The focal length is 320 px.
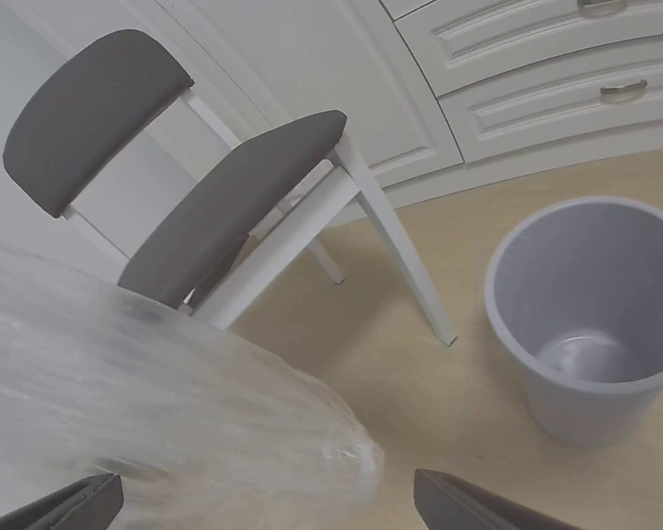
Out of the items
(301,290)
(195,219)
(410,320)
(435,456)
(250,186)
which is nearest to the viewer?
(250,186)

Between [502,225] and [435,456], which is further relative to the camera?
[502,225]

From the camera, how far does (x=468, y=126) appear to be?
715mm

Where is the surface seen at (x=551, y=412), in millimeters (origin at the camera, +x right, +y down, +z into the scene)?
(254, 150, 305)

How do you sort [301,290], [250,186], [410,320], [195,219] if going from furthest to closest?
[301,290] > [410,320] > [195,219] > [250,186]

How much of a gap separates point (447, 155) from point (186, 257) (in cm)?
70.8

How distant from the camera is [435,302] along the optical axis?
514 mm

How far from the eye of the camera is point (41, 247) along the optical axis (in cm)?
75.9

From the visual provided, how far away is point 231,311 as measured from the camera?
33.2cm

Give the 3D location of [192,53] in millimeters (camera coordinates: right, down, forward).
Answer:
(-325, -560, 708)

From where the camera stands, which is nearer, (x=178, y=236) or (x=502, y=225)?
(x=178, y=236)

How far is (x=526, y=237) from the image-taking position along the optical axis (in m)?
0.356

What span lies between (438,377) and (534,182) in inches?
20.96

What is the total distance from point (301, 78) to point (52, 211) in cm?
62.1

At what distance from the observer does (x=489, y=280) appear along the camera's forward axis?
13.09 inches

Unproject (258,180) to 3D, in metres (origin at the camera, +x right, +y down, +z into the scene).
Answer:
(-0.072, -0.088, 0.321)

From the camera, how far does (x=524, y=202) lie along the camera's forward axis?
71.0 cm

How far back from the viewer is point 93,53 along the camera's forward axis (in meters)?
0.447

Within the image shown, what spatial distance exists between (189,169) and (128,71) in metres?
0.554

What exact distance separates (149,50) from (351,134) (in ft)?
1.656

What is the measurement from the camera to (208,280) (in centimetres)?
31.7

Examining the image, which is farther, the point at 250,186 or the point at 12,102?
the point at 12,102

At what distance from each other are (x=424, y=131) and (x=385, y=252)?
313mm
